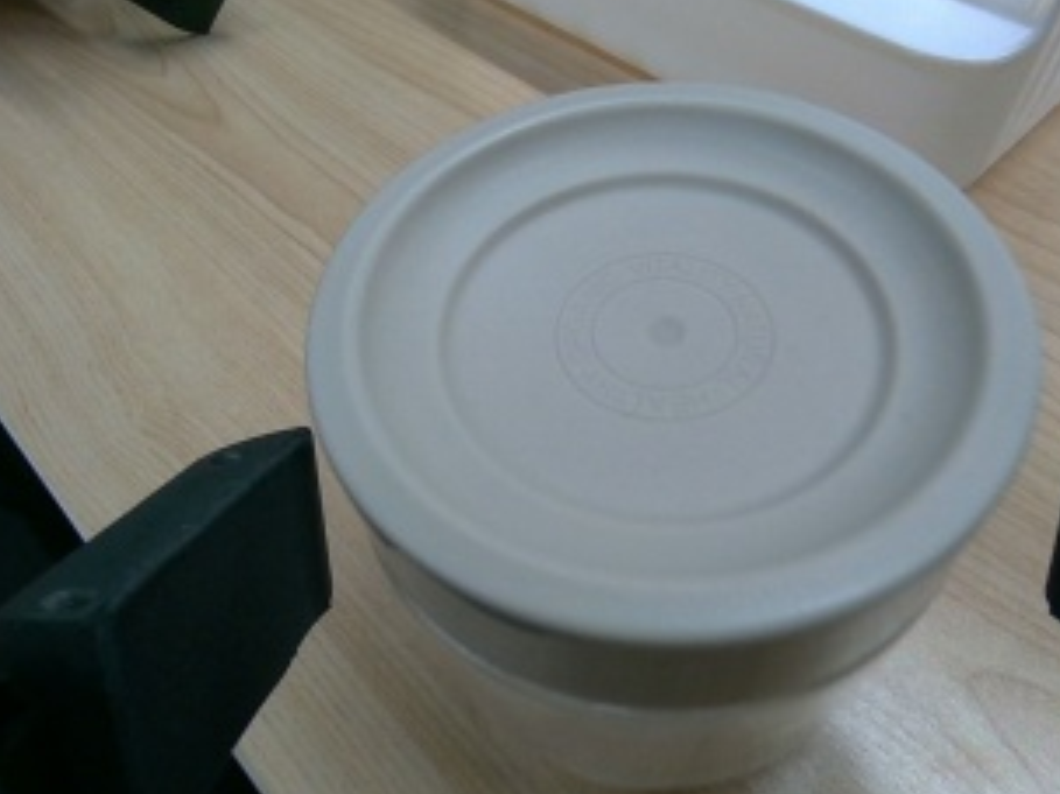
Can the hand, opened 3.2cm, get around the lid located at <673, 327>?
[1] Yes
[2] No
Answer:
2
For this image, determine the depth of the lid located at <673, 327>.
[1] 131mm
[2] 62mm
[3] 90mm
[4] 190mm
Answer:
3
